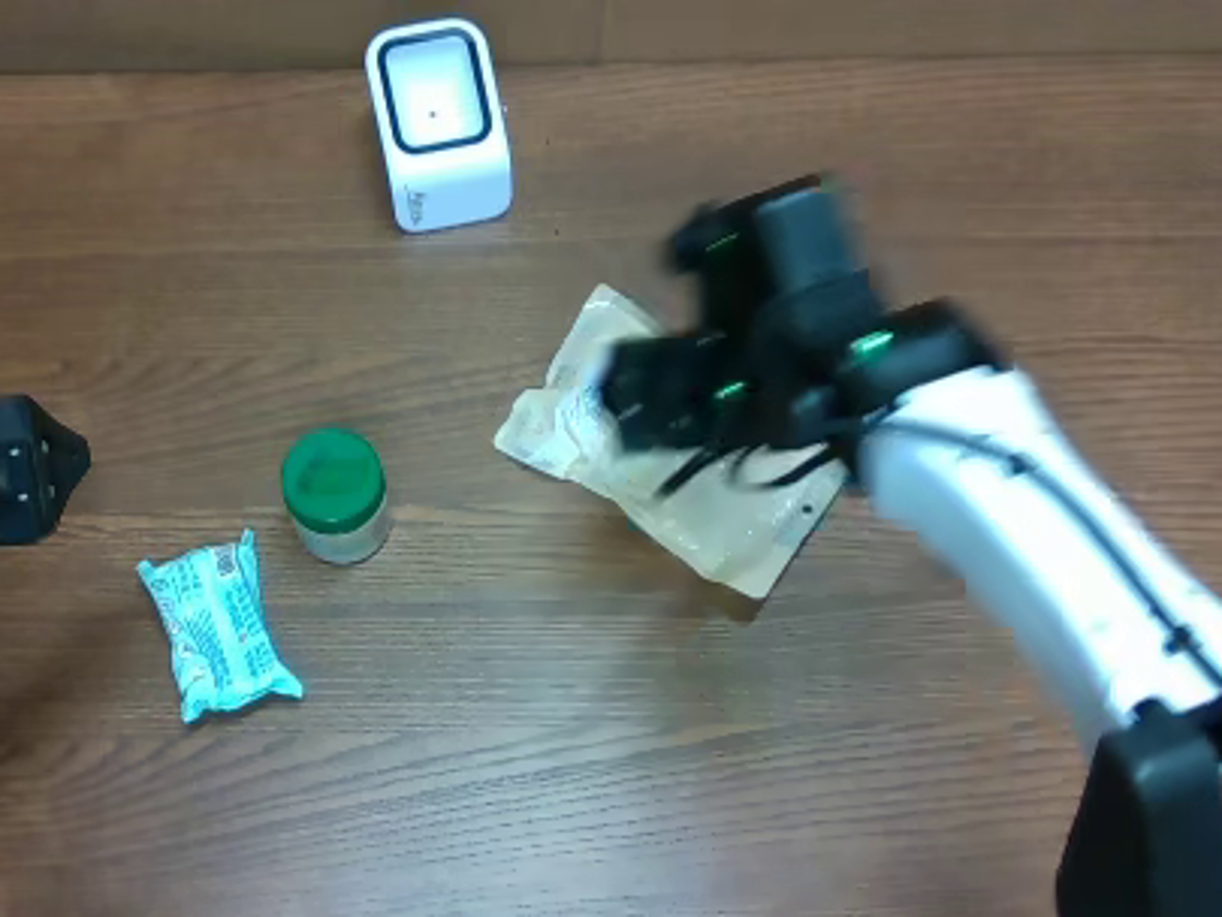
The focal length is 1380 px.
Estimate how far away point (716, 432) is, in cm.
76.2
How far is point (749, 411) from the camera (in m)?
0.717
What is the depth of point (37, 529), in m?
0.633
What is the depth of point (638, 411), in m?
0.769
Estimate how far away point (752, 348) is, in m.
0.710
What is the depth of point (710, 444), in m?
0.761
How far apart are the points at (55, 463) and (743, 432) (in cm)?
35.8
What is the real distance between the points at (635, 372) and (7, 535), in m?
0.343
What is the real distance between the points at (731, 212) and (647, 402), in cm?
13.7
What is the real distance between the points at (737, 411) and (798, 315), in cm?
9.1
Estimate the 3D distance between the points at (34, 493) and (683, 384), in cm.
34.4
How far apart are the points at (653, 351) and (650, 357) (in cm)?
0.5
